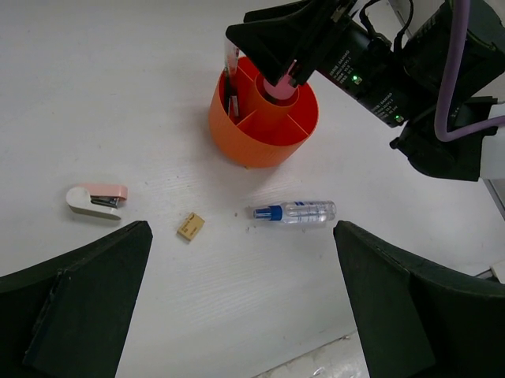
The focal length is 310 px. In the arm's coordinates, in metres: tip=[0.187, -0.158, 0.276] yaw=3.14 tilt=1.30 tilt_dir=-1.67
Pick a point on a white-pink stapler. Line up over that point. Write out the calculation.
White-pink stapler: at (97, 200)
Where the gripper would land: (183, 286)
Offset right in the picture ≈ -0.112 m
Offset up in the picture ≈ 0.093 m
Picture right, in the arm's axes = (cos(yaw), sin(yaw)) = (cos(3.14), sin(3.14)) = (-1.000, 0.002)
Picture up, in the arm's axes = (-sin(yaw), cos(yaw)) = (-0.002, -1.000)
Move = offset right × picture right + offset up × picture up = -0.112 × (-1.000, 0.002) + 0.093 × (-0.002, -1.000) = (0.112, -0.093) m
New position = tip + move = (0.187, -0.158) + (0.112, -0.093) = (0.299, -0.251) m
Length of the move = √(0.112² + (-0.093)²) = 0.146 m
Already lined up (within 0.02 m)? 0.146 ≥ 0.02, so no
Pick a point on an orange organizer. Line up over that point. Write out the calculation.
Orange organizer: at (271, 131)
Where the gripper would land: (183, 286)
Offset right in the picture ≈ 0.097 m
Offset up in the picture ≈ 0.203 m
Picture right, in the arm's axes = (cos(yaw), sin(yaw)) = (cos(3.14), sin(3.14)) = (-1.000, 0.002)
Picture up, in the arm's axes = (-sin(yaw), cos(yaw)) = (-0.002, -1.000)
Move = offset right × picture right + offset up × picture up = 0.097 × (-1.000, 0.002) + 0.203 × (-0.002, -1.000) = (-0.097, -0.203) m
New position = tip + move = (0.187, -0.158) + (-0.097, -0.203) = (0.090, -0.361) m
Length of the move = √((-0.097)² + (-0.203)²) = 0.225 m
Already lined up (within 0.02 m)? 0.225 ≥ 0.02, so no
